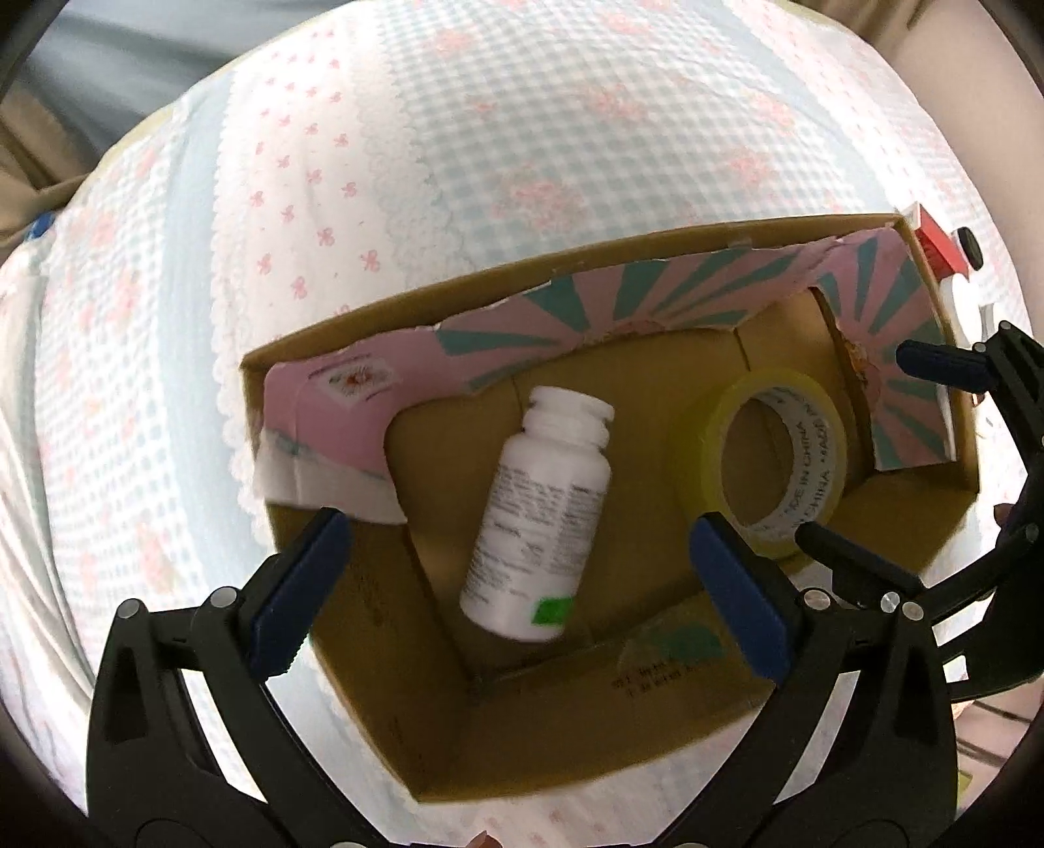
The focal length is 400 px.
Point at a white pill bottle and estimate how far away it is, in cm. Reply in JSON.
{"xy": [542, 516], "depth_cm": 15.3}
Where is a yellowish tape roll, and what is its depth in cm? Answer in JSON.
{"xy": [819, 477], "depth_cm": 17.5}
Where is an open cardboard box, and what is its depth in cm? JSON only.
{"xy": [588, 718], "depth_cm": 12.2}
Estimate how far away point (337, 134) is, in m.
0.23
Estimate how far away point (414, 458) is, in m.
0.20
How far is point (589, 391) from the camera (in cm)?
20.3
